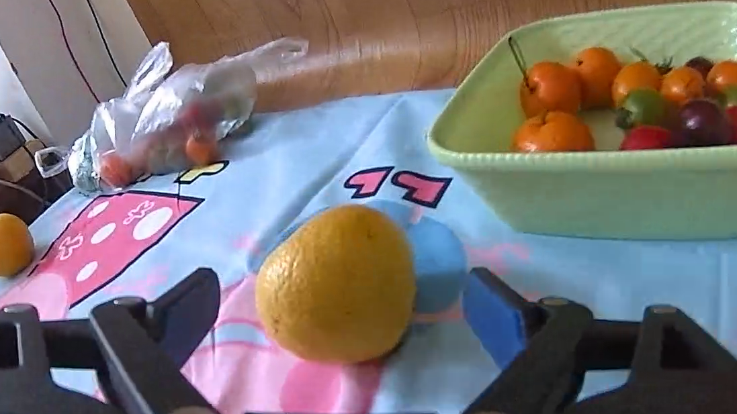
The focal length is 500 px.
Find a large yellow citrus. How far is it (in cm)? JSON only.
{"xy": [334, 292], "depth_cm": 16.7}
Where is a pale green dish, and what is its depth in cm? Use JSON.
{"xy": [670, 192], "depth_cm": 15.1}
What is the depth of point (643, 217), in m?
0.167
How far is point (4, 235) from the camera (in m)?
0.424
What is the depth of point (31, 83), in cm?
67.6
